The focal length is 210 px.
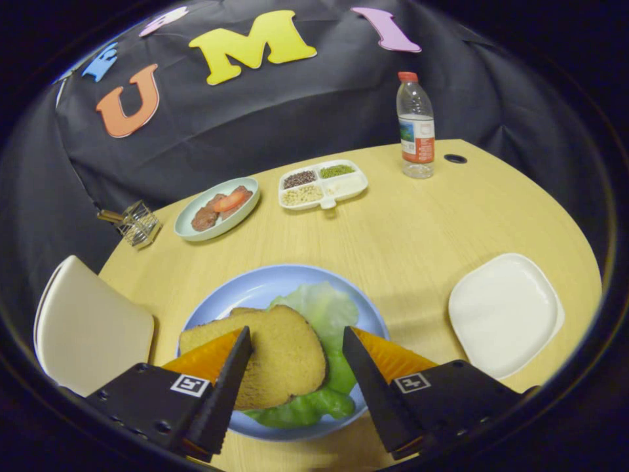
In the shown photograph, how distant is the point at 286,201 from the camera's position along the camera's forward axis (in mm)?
344

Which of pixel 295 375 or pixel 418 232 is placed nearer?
pixel 295 375

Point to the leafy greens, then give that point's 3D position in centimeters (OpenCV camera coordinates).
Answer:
(326, 314), at (1.1, 7.5, 16.5)

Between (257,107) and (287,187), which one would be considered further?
(257,107)

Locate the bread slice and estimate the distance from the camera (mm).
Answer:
(276, 356), 117 mm

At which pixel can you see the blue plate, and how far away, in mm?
[217,298], 199 mm

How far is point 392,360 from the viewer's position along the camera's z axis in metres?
0.086

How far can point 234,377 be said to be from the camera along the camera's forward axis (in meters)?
0.082

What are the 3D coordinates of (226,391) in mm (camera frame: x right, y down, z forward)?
(-39, 83, 64)

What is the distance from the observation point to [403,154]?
323 millimetres

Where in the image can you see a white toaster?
(90,328)

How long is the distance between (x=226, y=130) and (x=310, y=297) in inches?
24.24

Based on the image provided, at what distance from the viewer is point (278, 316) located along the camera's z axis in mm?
146

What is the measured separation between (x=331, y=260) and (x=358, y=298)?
74 mm

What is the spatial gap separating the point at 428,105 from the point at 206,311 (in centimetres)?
44.5

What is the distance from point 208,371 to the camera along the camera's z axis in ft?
0.238

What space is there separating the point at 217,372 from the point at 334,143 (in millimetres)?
676

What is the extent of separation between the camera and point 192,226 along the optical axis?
36.8 centimetres

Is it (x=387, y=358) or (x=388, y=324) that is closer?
(x=387, y=358)

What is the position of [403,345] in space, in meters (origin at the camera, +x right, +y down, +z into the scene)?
(0.075, 0.103, 0.141)

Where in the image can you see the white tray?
[506,314]

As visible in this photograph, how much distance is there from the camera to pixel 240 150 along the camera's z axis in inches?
22.80
